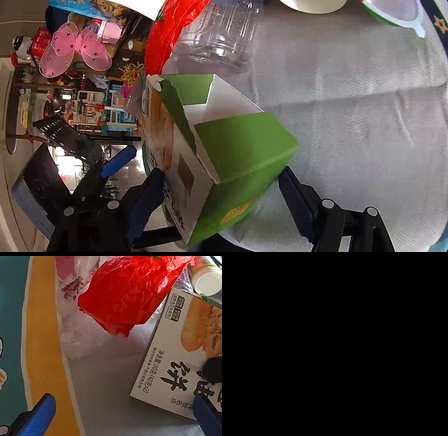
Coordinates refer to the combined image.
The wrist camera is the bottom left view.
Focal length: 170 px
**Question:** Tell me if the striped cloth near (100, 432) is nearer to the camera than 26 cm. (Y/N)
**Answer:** Y.

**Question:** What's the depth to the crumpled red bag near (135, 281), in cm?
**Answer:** 13.5

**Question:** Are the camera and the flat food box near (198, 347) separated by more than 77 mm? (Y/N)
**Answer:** Y.

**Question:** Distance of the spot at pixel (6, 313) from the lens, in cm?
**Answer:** 21.9

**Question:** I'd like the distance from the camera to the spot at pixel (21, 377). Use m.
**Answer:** 0.176

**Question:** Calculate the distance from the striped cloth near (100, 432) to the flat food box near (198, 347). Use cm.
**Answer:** 11.9

